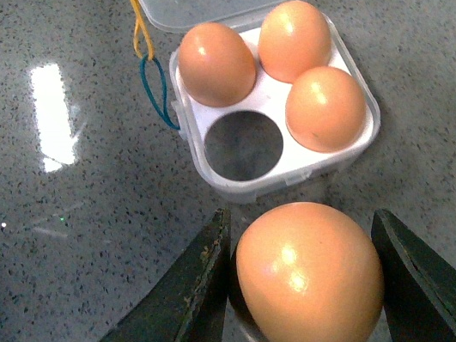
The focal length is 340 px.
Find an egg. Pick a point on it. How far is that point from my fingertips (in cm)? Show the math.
Where the fingertips would meet: at (293, 221), depth: about 10.0 cm
Egg: at (217, 70), depth: about 17.6 cm
Forward = object depth - fingertip depth = 17.6 - 10.0 = 7.6 cm
Right of the fingertips: about -3.3 cm
Down from the fingertips: about -6.0 cm
Distance = sqrt(forward^2 + right^2 + down^2) = sqrt(7.6^2 + (-3.3)^2 + (-6.0)^2) = 10.2 cm
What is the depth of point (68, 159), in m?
0.214
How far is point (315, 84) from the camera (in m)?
0.165
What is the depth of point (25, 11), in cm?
26.7
